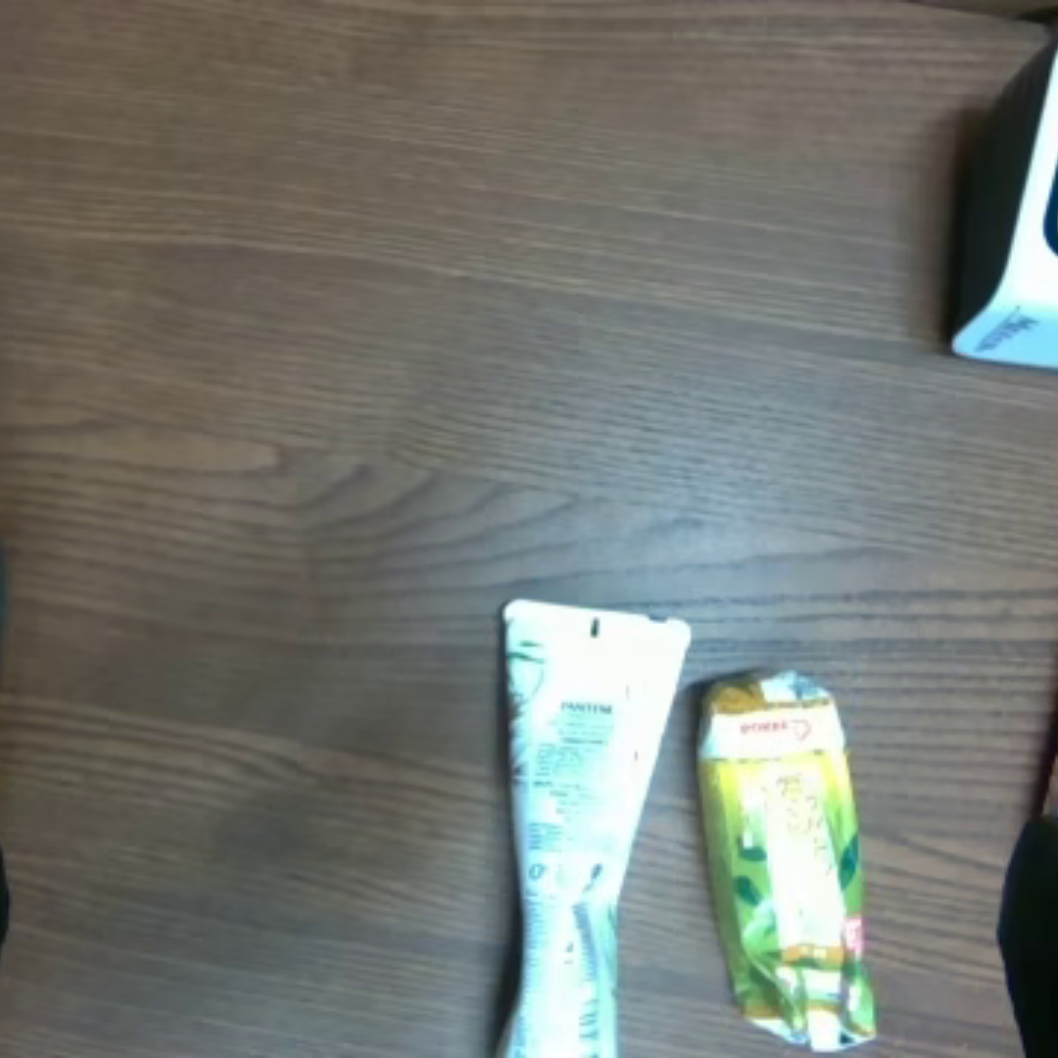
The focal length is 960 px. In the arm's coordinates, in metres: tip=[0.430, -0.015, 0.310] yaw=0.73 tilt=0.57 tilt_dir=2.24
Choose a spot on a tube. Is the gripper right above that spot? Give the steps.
Tube: at (592, 659)
Going straight down, the gripper lands at: (459, 694)
Gap right in the picture ~ 0.054 m
Gap up in the picture ~ 0.015 m
Picture right, in the arm's axes = (cos(yaw), sin(yaw)) = (cos(0.73), sin(0.73)) = (0.745, 0.667)
Picture up, in the arm's axes = (-sin(yaw), cos(yaw)) = (-0.667, 0.745)
Move = gap right * picture right + gap up * picture up = 0.054 * (0.745, 0.667) + 0.015 * (-0.667, 0.745) = (0.030, 0.047) m
New position = tip + move = (0.430, -0.015) + (0.030, 0.047) = (0.460, 0.032) m
Length of the move = sqrt(0.030**2 + 0.047**2) = 0.056 m
Lined up (within 0.02 m)? 0.056 >= 0.02, so no
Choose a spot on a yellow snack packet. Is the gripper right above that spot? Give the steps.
Yellow snack packet: at (774, 774)
Going straight down, the gripper lands at: (459, 694)
Gap right in the picture ~ 0.120 m
Gap up in the picture ~ -0.027 m
Picture right, in the arm's axes = (cos(yaw), sin(yaw)) = (cos(0.73), sin(0.73)) = (0.745, 0.667)
Picture up, in the arm's axes = (-sin(yaw), cos(yaw)) = (-0.667, 0.745)
Move = gap right * picture right + gap up * picture up = 0.120 * (0.745, 0.667) + (-0.027) * (-0.667, 0.745) = (0.107, 0.060) m
New position = tip + move = (0.430, -0.015) + (0.107, 0.060) = (0.537, 0.045) m
Length of the move = sqrt(0.107**2 + 0.060**2) = 0.123 m
Lined up (within 0.02 m)? 0.123 >= 0.02, so no
